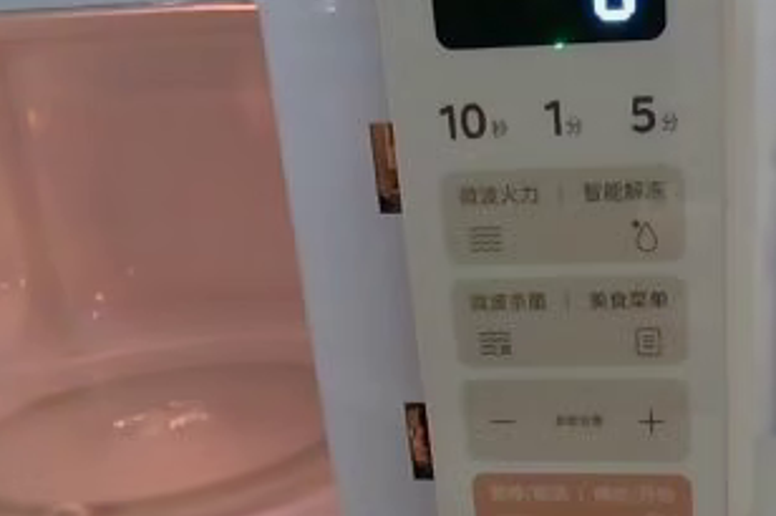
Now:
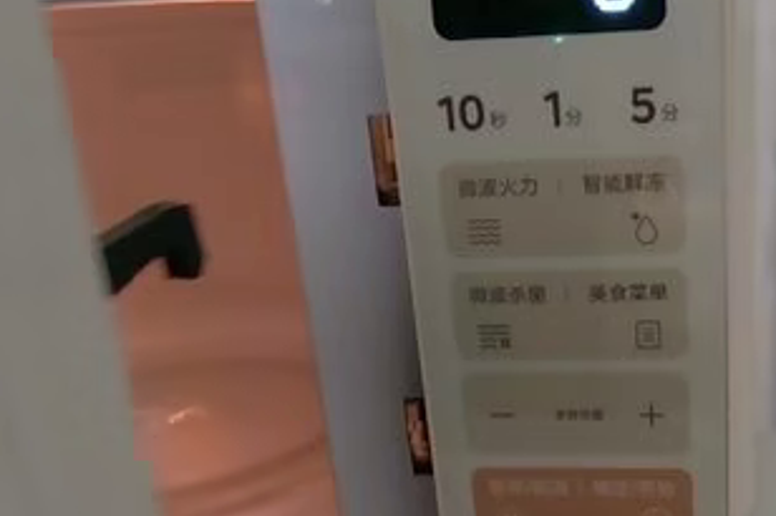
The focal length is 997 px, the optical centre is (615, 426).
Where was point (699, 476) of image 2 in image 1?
[698, 482]
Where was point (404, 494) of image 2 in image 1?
[405, 499]
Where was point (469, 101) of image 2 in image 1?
[471, 110]
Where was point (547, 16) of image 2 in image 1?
[549, 26]
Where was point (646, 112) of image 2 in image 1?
[646, 120]
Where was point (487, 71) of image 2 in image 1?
[489, 80]
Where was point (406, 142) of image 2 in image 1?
[408, 149]
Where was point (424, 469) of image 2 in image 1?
[425, 474]
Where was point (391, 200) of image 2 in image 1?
[392, 206]
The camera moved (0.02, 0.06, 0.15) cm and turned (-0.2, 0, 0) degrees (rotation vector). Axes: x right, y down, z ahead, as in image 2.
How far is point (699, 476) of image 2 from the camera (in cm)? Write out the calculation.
Same point in image 1: (698, 482)
Lens distortion: small
Corrected for the turn = (698, 482) rotated by (0.2, 0, 0) degrees = (698, 479)
Parallax in y = 479 − 476 = 3 px, too small to triangulate
Depth by eye ≈ 25.9 cm
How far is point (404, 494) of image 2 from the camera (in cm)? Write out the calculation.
Same point in image 1: (405, 499)
Lens distortion: small
Corrected for the turn = (405, 499) rotated by (0.2, 0, 0) degrees = (405, 496)
Parallax in y = 496 − 494 = 2 px, too small to triangulate
Depth by eye ≈ 29.1 cm
